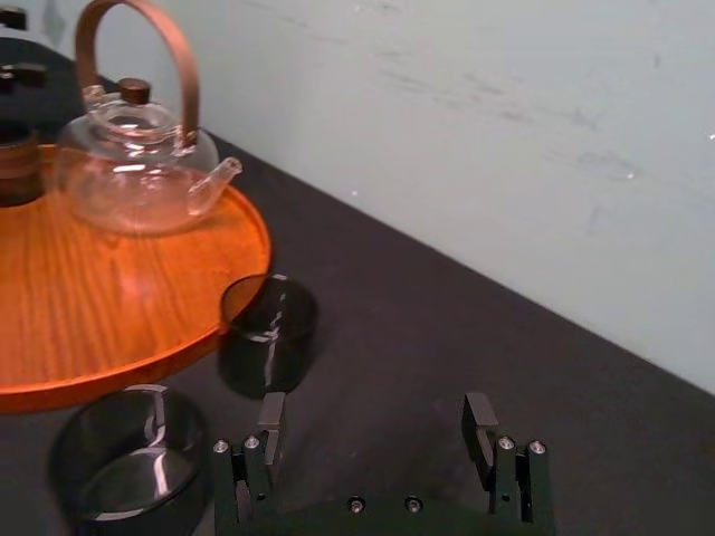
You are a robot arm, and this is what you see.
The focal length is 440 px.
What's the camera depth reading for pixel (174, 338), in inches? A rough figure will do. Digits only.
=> 13
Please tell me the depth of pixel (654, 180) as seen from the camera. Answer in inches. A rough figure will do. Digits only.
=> 15
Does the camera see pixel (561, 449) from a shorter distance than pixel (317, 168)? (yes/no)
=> yes
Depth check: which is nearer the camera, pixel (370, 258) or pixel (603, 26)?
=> pixel (603, 26)
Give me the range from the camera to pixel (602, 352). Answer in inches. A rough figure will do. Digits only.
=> 17
